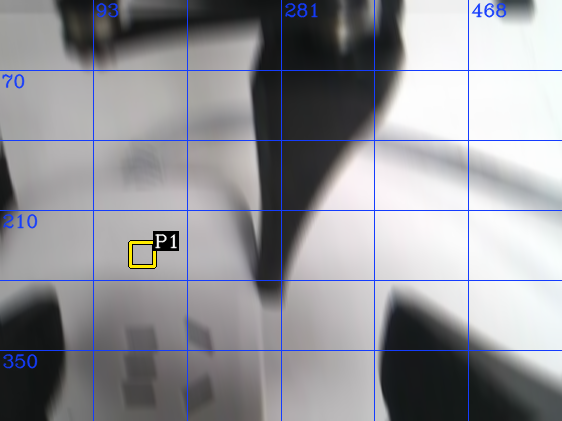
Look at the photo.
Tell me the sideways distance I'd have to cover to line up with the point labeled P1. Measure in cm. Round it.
2 cm left.

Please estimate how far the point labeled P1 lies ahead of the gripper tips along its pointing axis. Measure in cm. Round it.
3 cm.

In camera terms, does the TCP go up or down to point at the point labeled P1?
Up.

